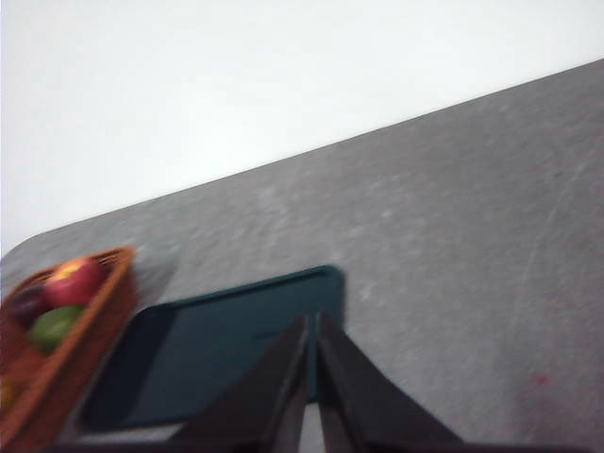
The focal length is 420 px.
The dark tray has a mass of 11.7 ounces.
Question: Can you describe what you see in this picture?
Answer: A shallow dark tray sits on a speckled grey surface beside a brown container of fruit-like items, with a pale wall behind and dark gripper fingers at the bottom edge.

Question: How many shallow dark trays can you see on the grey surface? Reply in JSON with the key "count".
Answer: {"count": 1}

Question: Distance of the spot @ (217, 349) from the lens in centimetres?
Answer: 42.4

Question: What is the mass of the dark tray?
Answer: 11.7 ounces

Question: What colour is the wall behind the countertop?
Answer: White

